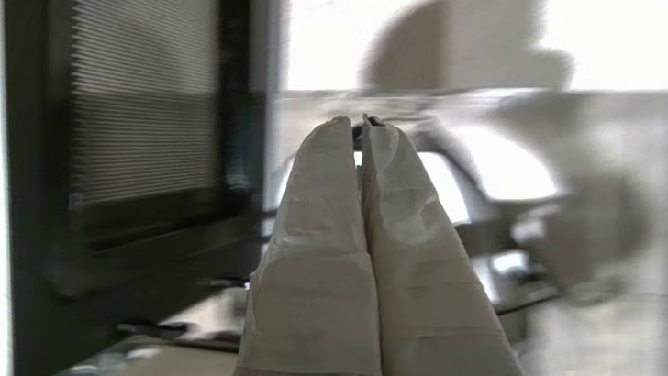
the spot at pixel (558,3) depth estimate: 39 cm
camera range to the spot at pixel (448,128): 43 cm
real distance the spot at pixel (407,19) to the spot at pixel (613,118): 16 cm
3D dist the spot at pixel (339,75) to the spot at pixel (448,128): 9 cm
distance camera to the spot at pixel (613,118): 40 cm
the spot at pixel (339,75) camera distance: 45 cm
